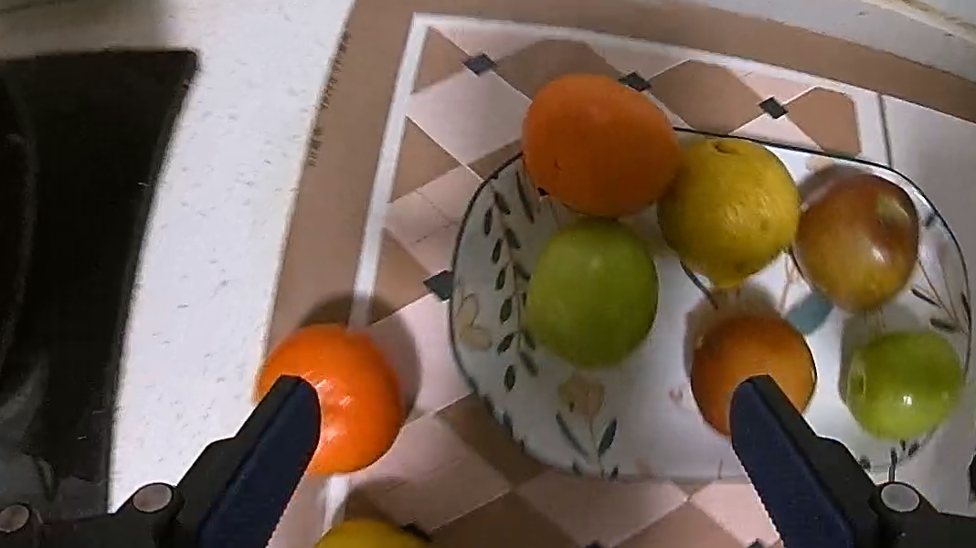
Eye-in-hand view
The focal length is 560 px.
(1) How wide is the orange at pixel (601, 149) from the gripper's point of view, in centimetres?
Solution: 6.0
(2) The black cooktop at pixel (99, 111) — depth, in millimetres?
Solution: 269
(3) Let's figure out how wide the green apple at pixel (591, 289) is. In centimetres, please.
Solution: 4.9
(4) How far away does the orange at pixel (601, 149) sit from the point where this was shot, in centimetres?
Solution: 19.4
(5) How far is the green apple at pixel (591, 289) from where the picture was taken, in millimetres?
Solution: 198
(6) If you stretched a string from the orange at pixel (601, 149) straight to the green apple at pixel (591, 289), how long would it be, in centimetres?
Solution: 5.0
